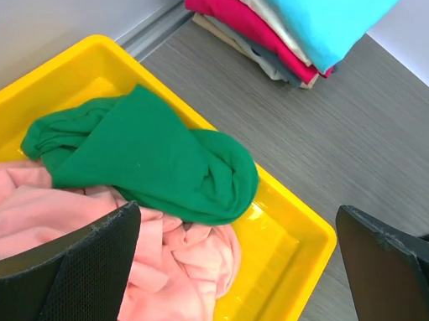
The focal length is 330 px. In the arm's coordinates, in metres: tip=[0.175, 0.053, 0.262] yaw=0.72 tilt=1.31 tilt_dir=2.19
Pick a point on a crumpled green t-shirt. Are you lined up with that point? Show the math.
Crumpled green t-shirt: at (155, 158)
Where the gripper would land, going straight down: (169, 268)
Error right in the picture ≈ -0.025 m
Error up in the picture ≈ 0.106 m
Picture right, in the arm's axes = (cos(yaw), sin(yaw)) = (cos(0.72), sin(0.72)) = (0.752, 0.659)
Picture up, in the arm's axes = (-sin(yaw), cos(yaw)) = (-0.659, 0.752)
Move = error right * picture right + error up * picture up = -0.025 * (0.752, 0.659) + 0.106 * (-0.659, 0.752) = (-0.089, 0.063) m
Target = tip + move = (0.175, 0.053) + (-0.089, 0.063) = (0.086, 0.116) m
Distance to move = sqrt((-0.089)^2 + 0.063^2) = 0.109 m
Lined up (within 0.02 m)? 0.109 >= 0.02, so no
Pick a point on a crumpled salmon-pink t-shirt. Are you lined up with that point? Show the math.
Crumpled salmon-pink t-shirt: at (176, 292)
Where the gripper would land, going straight down: (169, 268)
Error right in the picture ≈ 0.009 m
Error up in the picture ≈ -0.022 m
Picture right, in the arm's axes = (cos(yaw), sin(yaw)) = (cos(0.72), sin(0.72)) = (0.752, 0.659)
Picture up, in the arm's axes = (-sin(yaw), cos(yaw)) = (-0.659, 0.752)
Move = error right * picture right + error up * picture up = 0.009 * (0.752, 0.659) + (-0.022) * (-0.659, 0.752) = (0.021, -0.011) m
Target = tip + move = (0.175, 0.053) + (0.021, -0.011) = (0.196, 0.042) m
Distance to move = sqrt(0.021^2 + (-0.011)^2) = 0.024 m
Lined up (within 0.02 m)? 0.024 >= 0.02, so no
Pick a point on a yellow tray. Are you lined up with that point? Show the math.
Yellow tray: at (314, 234)
Where the gripper would land, going straight down: (169, 268)
Error right in the picture ≈ 0.171 m
Error up in the picture ≈ 0.048 m
Picture right, in the arm's axes = (cos(yaw), sin(yaw)) = (cos(0.72), sin(0.72)) = (0.752, 0.659)
Picture up, in the arm's axes = (-sin(yaw), cos(yaw)) = (-0.659, 0.752)
Move = error right * picture right + error up * picture up = 0.171 * (0.752, 0.659) + 0.048 * (-0.659, 0.752) = (0.097, 0.149) m
Target = tip + move = (0.175, 0.053) + (0.097, 0.149) = (0.272, 0.202) m
Distance to move = sqrt(0.097^2 + 0.149^2) = 0.178 m
Lined up (within 0.02 m)? 0.178 >= 0.02, so no
